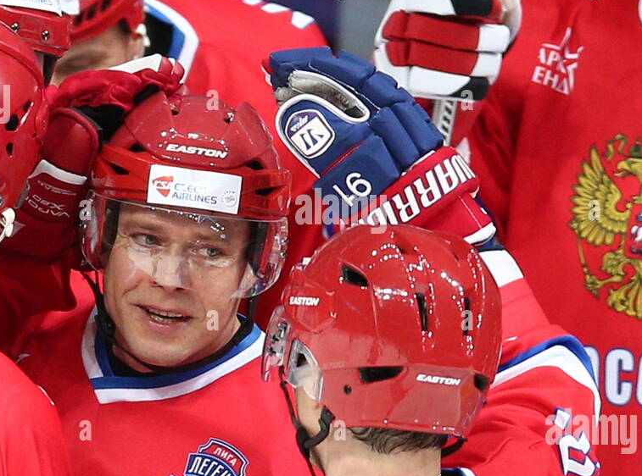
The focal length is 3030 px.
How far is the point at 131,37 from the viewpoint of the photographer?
6.66 metres

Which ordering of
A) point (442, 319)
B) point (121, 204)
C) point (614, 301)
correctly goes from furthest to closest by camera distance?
point (614, 301) > point (121, 204) > point (442, 319)

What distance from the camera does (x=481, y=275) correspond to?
14.6 feet

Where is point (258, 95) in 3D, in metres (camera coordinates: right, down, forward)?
(-0.15, -0.34, 7.12)

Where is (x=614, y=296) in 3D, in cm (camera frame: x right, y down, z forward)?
(61, 12, 629)

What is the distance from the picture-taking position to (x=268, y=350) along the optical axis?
178 inches

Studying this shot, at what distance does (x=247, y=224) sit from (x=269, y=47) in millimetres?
2668

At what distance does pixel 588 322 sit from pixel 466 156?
0.45m

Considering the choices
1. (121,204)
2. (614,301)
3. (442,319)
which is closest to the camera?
(442,319)

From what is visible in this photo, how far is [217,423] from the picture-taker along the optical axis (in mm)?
5043

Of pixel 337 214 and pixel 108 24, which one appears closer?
pixel 337 214

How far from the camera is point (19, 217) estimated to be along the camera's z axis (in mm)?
5191

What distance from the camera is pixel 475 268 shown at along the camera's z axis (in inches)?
175

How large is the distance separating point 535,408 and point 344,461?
813 mm

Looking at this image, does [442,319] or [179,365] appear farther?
[179,365]

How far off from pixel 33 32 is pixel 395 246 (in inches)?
48.2

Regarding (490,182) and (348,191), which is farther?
(490,182)

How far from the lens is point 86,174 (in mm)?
5054

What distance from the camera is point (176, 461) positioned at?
498 centimetres

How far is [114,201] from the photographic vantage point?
196 inches

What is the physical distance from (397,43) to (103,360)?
42.1 inches

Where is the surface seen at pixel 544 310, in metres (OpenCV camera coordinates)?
(0.47, 0.15, 6.38)

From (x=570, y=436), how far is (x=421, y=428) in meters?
0.80
